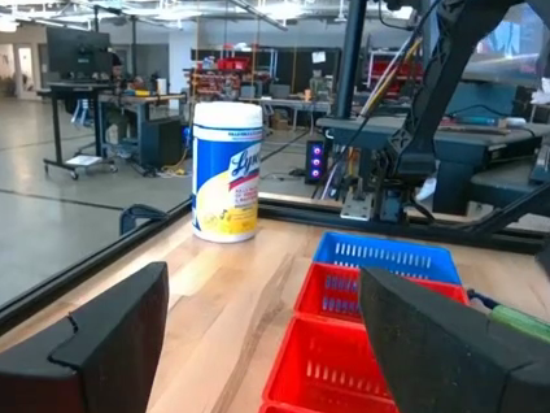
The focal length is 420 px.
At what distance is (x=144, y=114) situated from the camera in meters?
3.312

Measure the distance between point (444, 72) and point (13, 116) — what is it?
5.435 m

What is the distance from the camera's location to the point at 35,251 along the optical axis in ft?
6.869

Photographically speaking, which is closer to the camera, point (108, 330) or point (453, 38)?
point (108, 330)

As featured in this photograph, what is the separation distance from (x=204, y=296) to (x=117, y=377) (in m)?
0.418

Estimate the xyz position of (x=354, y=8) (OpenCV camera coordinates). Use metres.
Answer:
(0.186, -0.472, 1.027)

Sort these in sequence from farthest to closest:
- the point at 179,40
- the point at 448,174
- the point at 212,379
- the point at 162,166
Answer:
the point at 179,40
the point at 162,166
the point at 448,174
the point at 212,379

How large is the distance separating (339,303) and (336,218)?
0.850 feet

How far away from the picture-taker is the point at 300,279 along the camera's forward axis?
52.8 centimetres

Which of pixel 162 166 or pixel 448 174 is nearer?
pixel 448 174

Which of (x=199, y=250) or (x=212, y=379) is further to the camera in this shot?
(x=199, y=250)

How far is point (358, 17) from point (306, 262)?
0.715 meters

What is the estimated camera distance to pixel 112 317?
0.233ft

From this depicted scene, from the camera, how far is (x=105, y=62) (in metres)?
3.105

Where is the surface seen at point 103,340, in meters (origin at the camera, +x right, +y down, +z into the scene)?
(-0.027, 0.021, 0.063)

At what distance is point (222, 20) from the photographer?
4.737 metres

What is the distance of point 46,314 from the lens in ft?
1.351

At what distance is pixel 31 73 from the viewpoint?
15.379ft

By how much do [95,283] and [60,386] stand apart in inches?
18.69

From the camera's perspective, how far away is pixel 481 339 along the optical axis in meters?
0.072

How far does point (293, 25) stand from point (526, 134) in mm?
4190

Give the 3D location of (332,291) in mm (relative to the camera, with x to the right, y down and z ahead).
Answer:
(61, 93, 470)

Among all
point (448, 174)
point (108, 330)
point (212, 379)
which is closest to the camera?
point (108, 330)
